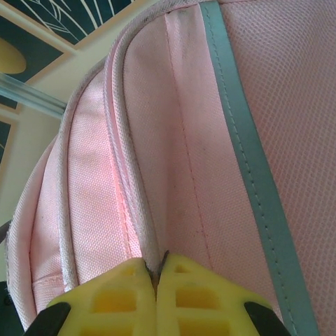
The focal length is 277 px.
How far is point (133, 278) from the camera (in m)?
0.075
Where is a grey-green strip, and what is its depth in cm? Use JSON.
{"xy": [255, 161], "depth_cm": 11.4}
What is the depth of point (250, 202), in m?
0.112
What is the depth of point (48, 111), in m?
0.785
